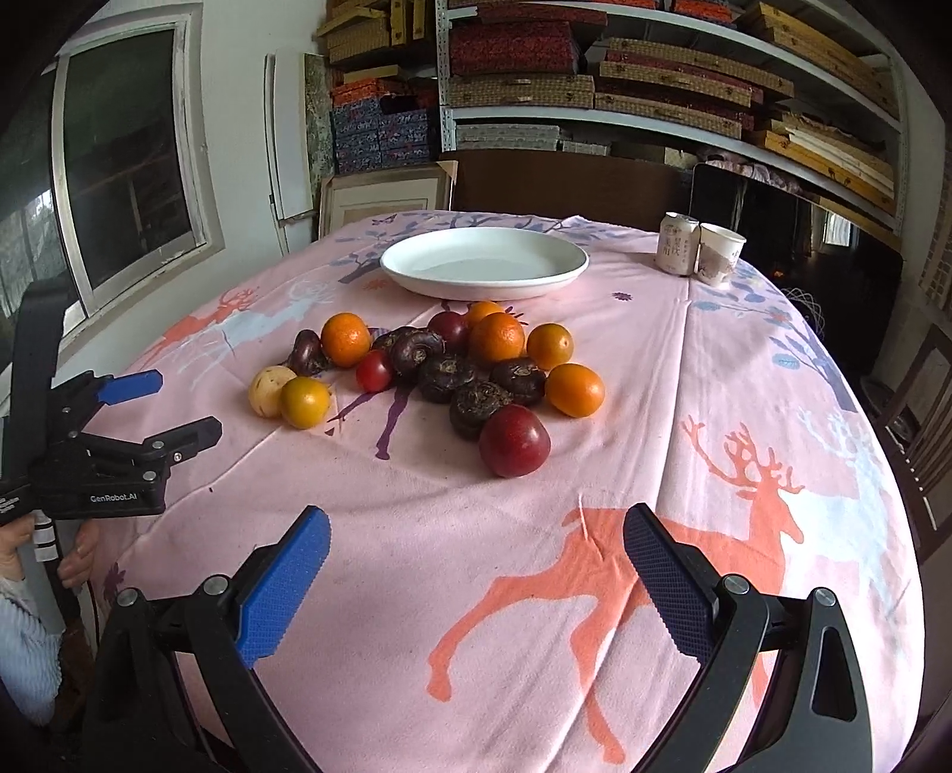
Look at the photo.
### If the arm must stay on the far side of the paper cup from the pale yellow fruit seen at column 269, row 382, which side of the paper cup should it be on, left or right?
right

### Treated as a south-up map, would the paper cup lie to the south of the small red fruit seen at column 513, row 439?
yes

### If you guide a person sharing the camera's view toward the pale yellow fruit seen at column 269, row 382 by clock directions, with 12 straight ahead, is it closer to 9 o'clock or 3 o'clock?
9 o'clock

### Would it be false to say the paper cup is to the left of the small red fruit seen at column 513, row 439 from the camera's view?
yes

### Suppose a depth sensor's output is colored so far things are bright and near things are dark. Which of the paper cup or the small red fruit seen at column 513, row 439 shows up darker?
the small red fruit

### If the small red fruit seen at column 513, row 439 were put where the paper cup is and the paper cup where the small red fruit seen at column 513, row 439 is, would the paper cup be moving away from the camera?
no

